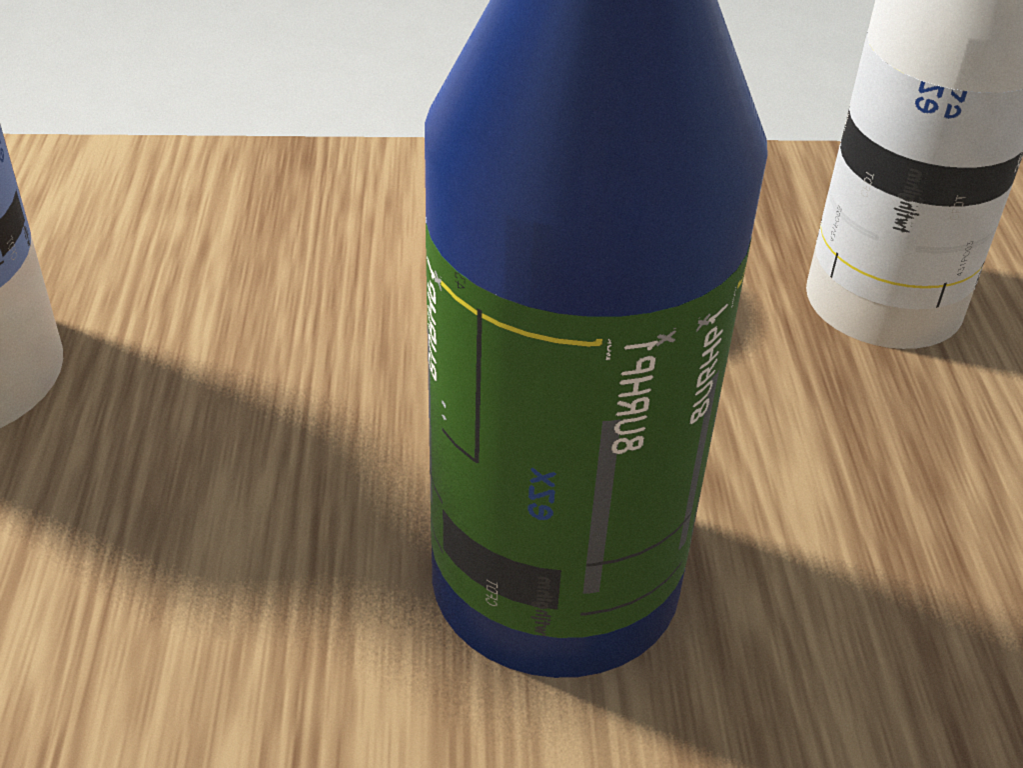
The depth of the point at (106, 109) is 190.4cm.
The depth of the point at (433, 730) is 26.6cm.
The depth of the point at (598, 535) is 24.4cm.
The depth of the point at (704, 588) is 29.7cm.
